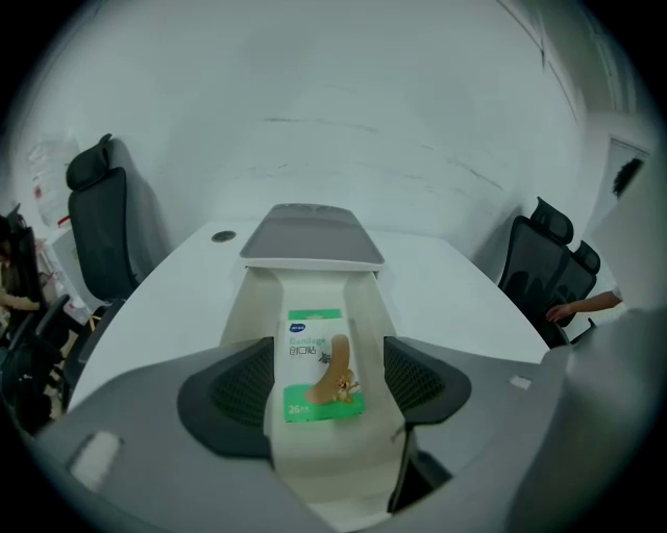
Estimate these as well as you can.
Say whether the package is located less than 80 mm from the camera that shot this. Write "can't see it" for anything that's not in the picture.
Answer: No
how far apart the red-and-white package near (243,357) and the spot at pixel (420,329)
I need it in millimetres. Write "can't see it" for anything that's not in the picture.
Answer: can't see it
